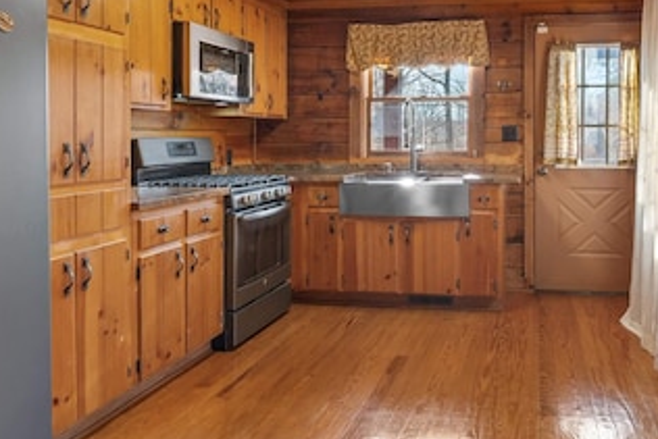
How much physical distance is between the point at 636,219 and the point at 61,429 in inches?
125

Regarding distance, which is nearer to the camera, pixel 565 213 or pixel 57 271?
pixel 57 271

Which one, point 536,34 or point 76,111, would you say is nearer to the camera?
point 76,111

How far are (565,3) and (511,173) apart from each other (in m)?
1.36

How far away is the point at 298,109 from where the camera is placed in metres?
4.94

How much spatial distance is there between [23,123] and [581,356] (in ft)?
8.92

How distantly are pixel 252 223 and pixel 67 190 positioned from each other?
1.36 meters

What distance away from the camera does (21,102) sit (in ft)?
6.48

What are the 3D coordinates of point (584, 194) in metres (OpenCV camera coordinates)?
(1.93, -0.18, 4.24)

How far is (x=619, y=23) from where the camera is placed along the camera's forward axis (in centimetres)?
397

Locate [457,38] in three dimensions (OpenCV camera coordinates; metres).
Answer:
(0.97, -1.38, 4.32)

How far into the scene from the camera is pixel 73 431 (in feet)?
8.86

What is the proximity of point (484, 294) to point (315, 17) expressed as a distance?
2548 millimetres

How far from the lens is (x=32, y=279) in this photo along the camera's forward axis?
208 centimetres

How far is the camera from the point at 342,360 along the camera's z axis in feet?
11.0

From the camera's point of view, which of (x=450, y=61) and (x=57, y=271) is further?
(x=450, y=61)

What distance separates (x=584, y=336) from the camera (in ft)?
11.3

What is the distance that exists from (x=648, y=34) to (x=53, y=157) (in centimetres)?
324

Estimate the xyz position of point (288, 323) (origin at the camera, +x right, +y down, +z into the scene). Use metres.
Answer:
(-0.21, 0.64, 4.06)

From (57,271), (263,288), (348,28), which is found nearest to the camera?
(57,271)

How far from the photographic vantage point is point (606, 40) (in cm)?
403

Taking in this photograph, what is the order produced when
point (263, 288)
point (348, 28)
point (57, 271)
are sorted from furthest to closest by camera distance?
point (348, 28)
point (263, 288)
point (57, 271)

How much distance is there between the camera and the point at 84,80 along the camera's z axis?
253cm
